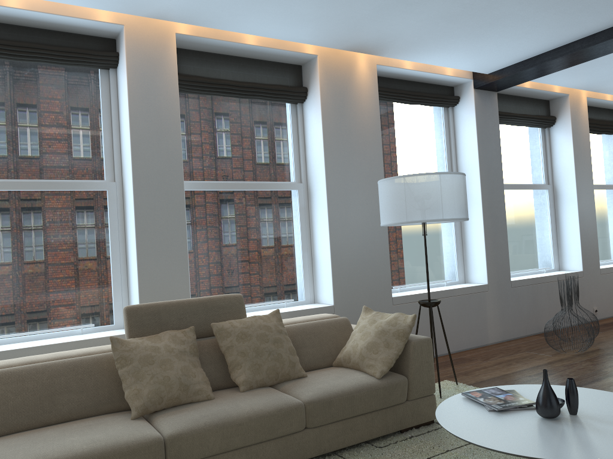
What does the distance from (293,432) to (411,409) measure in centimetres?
86

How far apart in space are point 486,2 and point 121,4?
2680 millimetres

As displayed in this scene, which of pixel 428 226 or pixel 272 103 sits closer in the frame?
pixel 272 103

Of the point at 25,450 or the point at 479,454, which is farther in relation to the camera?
the point at 479,454

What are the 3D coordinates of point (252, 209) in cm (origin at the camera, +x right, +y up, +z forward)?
(-50, 18, 487)

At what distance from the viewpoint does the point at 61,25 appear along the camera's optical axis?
3958mm

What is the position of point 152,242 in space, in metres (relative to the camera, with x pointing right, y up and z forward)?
(-1.17, -0.10, 4.04)

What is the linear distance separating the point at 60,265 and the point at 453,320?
3.86 meters

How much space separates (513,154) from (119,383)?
571cm

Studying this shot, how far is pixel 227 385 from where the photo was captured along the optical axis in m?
3.28

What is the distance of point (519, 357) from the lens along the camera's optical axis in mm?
5236

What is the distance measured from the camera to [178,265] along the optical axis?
414cm

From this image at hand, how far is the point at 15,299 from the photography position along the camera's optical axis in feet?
12.6

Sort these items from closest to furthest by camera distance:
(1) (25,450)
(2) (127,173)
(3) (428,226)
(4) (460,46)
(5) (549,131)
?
(1) (25,450) < (2) (127,173) < (4) (460,46) < (3) (428,226) < (5) (549,131)

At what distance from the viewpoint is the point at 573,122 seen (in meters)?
6.99

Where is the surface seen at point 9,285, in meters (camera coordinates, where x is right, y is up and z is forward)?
(-2.14, -0.40, 3.83)

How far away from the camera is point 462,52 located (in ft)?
16.7

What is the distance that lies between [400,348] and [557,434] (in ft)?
4.28

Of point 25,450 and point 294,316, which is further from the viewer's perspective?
point 294,316

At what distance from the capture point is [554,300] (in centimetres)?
656

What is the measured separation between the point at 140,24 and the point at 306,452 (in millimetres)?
3302

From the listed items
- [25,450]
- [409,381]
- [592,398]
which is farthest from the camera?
[409,381]

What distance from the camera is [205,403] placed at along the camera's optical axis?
9.78 feet
